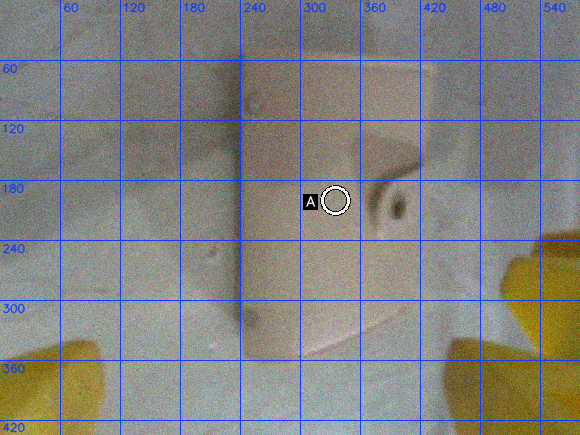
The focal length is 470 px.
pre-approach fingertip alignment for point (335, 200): Right: 2.1 centimeters and up: 0.2 centimeters.
